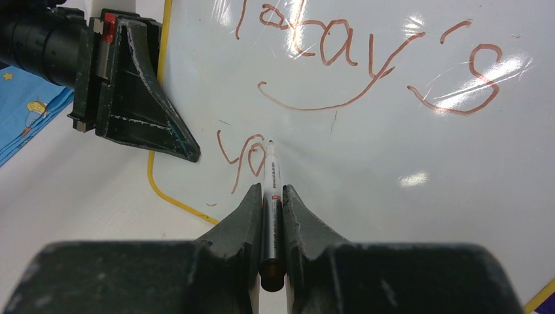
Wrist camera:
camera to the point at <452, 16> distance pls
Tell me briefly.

About 16.8 cm.

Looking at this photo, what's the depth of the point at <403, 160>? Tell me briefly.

Looks like 20.5 cm.

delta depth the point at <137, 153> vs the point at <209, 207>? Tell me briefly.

7.1 cm more distance.

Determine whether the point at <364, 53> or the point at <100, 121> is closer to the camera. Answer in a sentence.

I'd say the point at <364, 53>.

